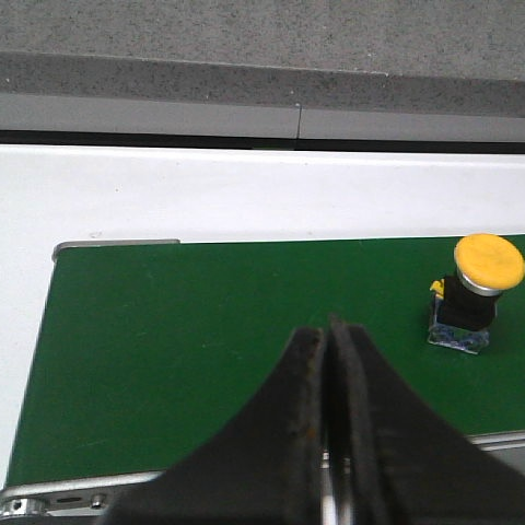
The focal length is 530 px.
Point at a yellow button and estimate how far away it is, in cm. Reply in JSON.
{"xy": [490, 261], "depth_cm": 29.4}
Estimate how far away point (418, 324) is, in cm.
34.6
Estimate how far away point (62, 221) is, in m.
0.454
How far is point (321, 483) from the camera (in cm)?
7.8
